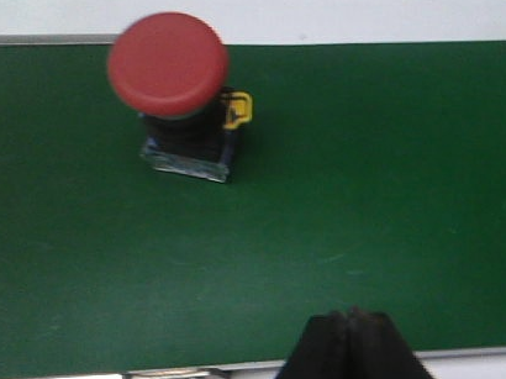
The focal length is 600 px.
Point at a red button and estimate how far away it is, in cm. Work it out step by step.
Pixel: (168, 61)
Edges: (107, 64), (227, 64)
Size in pixels = 227 - 107 = 120 px
Real size ≈ 4.0 cm
Depth = focal length · real size / size in pixels = 600 · 4.0 / 120 = 20.0 cm
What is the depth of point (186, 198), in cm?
26.3
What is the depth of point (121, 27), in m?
0.358
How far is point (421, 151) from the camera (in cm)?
27.7
